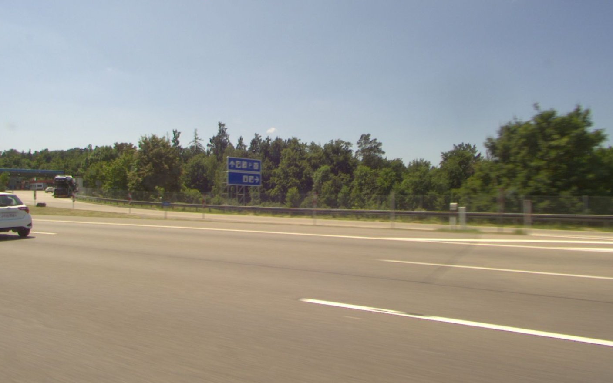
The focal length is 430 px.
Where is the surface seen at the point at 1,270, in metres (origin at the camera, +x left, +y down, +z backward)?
(5.87, 1.47, -7.82)

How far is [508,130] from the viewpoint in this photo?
2824 cm

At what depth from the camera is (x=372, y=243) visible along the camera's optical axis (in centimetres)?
1218

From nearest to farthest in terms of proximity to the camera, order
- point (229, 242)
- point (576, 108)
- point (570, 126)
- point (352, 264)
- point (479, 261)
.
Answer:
point (352, 264)
point (479, 261)
point (229, 242)
point (570, 126)
point (576, 108)

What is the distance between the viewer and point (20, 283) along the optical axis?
6.70 m

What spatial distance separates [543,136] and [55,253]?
1014 inches

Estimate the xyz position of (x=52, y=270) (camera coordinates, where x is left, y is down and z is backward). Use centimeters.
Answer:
(484, 145, -780)

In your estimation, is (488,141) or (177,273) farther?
(488,141)

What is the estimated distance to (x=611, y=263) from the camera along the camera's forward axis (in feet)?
30.0

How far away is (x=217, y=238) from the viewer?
43.3ft

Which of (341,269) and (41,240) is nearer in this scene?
(341,269)

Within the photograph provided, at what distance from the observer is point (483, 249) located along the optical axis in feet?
36.2

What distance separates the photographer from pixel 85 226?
17.3 metres

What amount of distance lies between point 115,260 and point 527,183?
23.5 meters

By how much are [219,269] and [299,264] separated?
163cm

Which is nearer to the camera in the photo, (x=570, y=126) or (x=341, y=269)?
(x=341, y=269)

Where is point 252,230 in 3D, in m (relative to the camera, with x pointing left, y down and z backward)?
(2.03, 1.39, -15.77)

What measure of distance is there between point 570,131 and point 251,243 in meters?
21.3

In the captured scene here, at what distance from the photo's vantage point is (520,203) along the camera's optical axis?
82.9 ft

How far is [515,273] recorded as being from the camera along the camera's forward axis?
7.95 meters

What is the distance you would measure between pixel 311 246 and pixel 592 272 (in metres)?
6.04

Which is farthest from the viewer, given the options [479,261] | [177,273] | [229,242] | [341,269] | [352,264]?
[229,242]

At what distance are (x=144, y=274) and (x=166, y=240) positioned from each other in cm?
547
